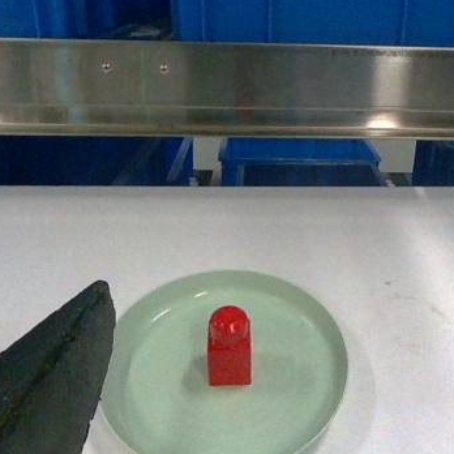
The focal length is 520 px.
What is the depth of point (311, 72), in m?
0.533
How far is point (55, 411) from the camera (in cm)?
7.7
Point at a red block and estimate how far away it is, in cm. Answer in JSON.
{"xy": [230, 346], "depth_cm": 36.1}
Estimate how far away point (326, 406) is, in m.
0.366
